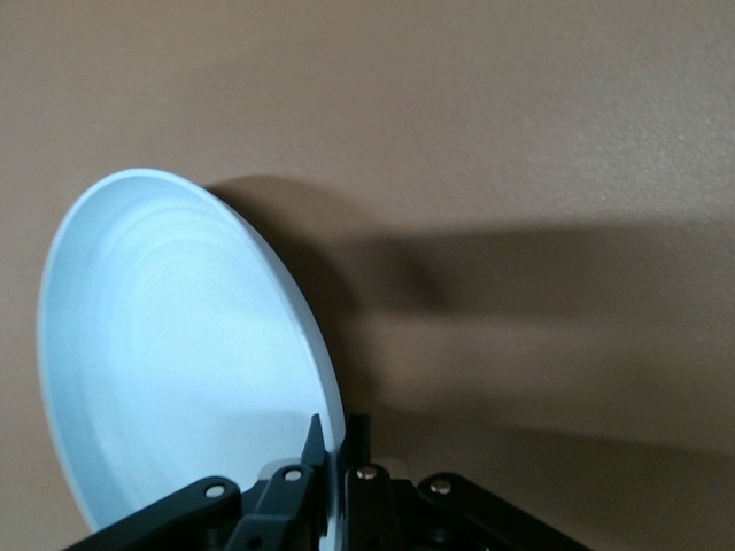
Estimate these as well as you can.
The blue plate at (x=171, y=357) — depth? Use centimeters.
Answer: 21.0 centimeters
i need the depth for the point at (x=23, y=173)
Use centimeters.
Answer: 25.2 centimeters
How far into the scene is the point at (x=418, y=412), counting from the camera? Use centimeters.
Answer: 15.7 centimeters
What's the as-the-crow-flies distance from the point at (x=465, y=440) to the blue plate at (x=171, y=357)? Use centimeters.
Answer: 14.1 centimeters
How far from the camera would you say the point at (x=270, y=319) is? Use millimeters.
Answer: 178 millimeters
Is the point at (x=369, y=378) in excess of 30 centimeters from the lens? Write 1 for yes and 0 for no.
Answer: 0
